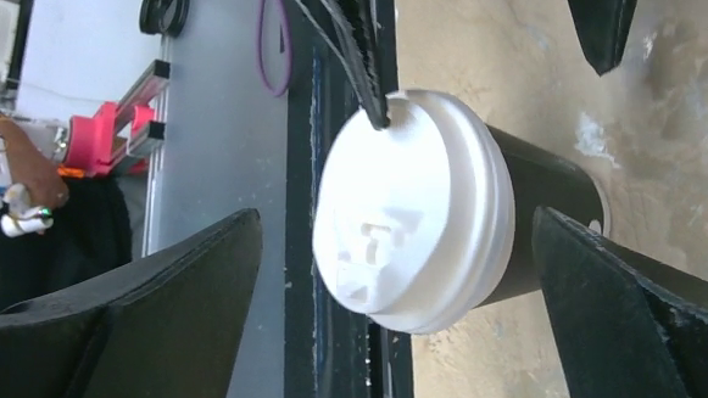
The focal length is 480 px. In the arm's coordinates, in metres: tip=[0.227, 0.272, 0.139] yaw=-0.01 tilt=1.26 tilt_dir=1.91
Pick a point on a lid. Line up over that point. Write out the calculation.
Lid: at (383, 208)
Where the gripper would land: (411, 220)
Error right in the image ≈ -0.014 m
Error up in the image ≈ 0.005 m
Image right, in the arm's axes = (cos(yaw), sin(yaw)) = (cos(-0.01), sin(-0.01)) = (1.000, -0.010)
Image up, in the arm's axes = (-sin(yaw), cos(yaw)) = (0.010, 1.000)
Move = error right · image right + error up · image up = -0.014 · (1.000, -0.010) + 0.005 · (0.010, 1.000) = (-0.014, 0.005) m
New position = tip + move = (0.227, 0.272) + (-0.014, 0.005) = (0.213, 0.277) m
Distance to move = √((-0.014)² + 0.005²) = 0.015 m
Lined up before moving (within 0.02 m)? 0.015 < 0.02, so yes
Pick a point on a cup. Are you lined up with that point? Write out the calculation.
Cup: at (429, 201)
Where the gripper would land: (411, 220)
Error right in the image ≈ 0.008 m
Error up in the image ≈ 0.005 m
Image right, in the arm's axes = (cos(yaw), sin(yaw)) = (cos(-0.01), sin(-0.01)) = (1.000, -0.010)
Image up, in the arm's axes = (-sin(yaw), cos(yaw)) = (0.010, 1.000)
Move = error right · image right + error up · image up = 0.008 · (1.000, -0.010) + 0.005 · (0.010, 1.000) = (0.008, 0.005) m
New position = tip + move = (0.227, 0.272) + (0.008, 0.005) = (0.235, 0.277) m
Distance to move = √(0.008² + 0.005²) = 0.009 m
Lined up (within 0.02 m)? 0.009 < 0.02, so yes
